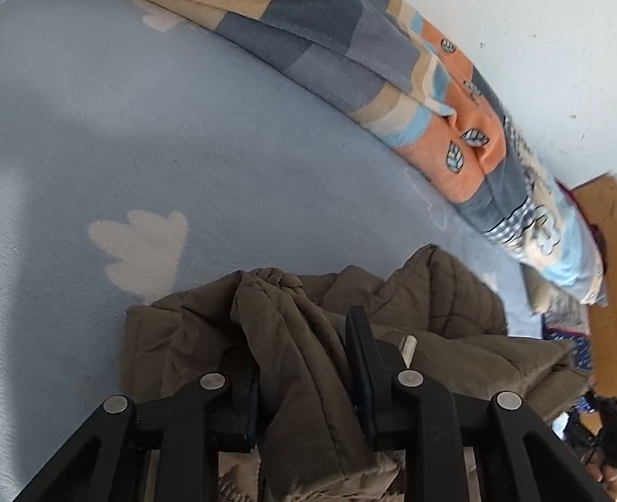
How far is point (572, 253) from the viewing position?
0.611 meters

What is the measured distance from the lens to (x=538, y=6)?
0.512m

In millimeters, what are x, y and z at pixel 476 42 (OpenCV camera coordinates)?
(459, -559, 668)

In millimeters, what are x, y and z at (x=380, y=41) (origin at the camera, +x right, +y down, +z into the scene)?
(96, -278, 364)

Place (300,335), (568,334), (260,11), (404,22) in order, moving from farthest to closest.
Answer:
(568,334), (404,22), (260,11), (300,335)

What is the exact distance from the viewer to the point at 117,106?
0.238m

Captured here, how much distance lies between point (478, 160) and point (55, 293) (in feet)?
1.940

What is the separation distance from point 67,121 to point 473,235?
0.664 metres

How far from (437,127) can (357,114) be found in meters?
0.129

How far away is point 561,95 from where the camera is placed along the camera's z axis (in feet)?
2.364

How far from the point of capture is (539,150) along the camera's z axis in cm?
93.9

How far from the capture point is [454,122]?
45.7 cm

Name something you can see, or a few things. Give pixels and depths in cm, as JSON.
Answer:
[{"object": "light blue bed blanket", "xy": [48, 170], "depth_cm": 18.6}, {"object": "olive-brown quilted jacket", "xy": [314, 409], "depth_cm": 7.9}, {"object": "rolled patchwork quilt", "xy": [314, 32], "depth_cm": 33.1}]

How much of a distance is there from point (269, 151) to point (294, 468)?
0.312m

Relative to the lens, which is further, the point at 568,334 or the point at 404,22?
the point at 568,334

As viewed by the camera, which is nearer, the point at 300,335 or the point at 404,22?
the point at 300,335

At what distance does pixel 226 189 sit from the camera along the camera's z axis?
28.6cm

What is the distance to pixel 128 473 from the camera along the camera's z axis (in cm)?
5.0
